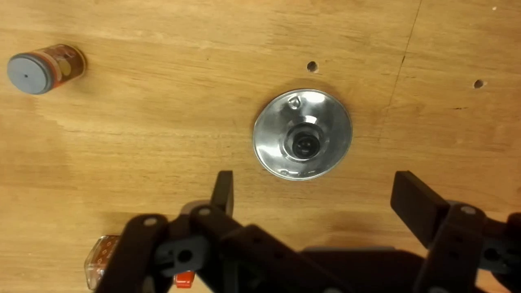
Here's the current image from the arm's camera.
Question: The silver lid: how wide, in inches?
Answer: Close to 3.7 inches.

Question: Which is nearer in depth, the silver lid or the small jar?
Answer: The small jar is closest.

